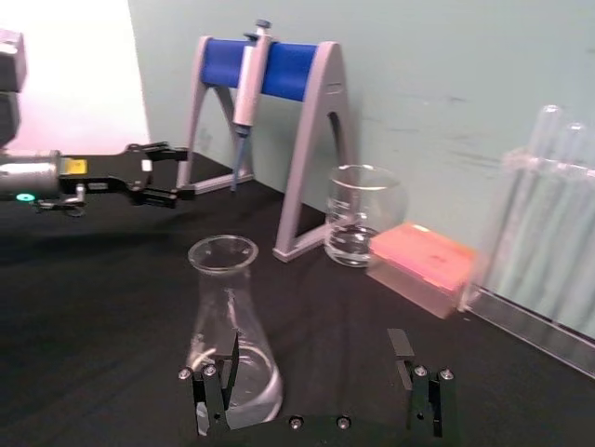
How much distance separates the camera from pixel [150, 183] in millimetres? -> 437
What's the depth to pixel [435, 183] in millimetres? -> 473
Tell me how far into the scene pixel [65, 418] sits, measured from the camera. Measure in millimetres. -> 291
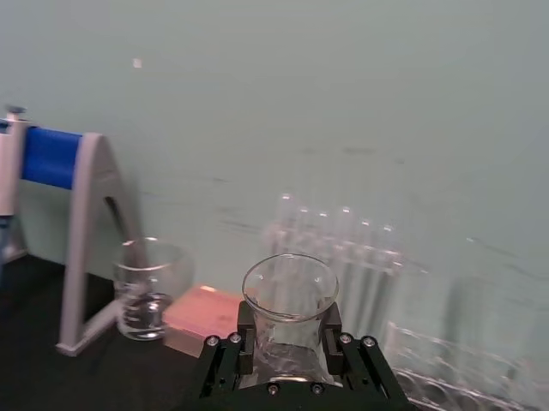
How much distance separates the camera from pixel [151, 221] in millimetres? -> 522
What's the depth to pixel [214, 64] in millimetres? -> 414
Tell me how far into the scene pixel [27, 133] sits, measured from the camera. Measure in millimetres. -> 422
